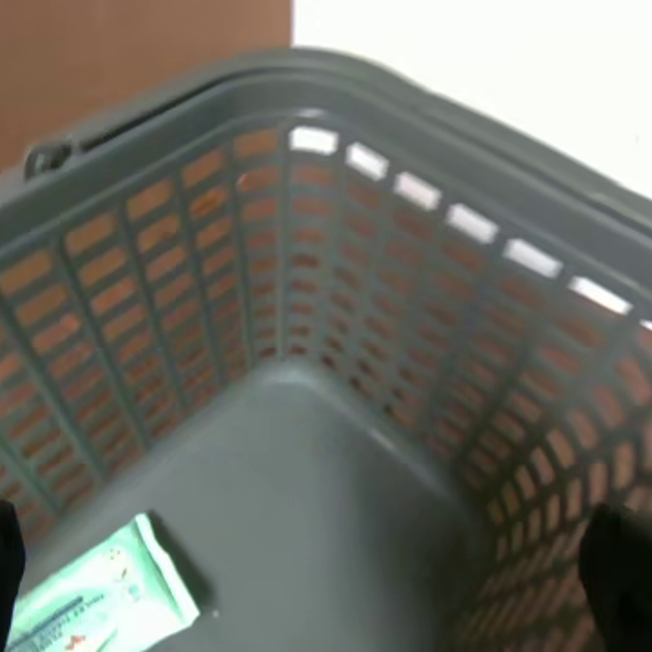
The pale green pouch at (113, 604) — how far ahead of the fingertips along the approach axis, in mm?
170 millimeters
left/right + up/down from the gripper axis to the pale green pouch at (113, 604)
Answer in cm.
10.9 centimeters to the left, 23.0 centimeters down
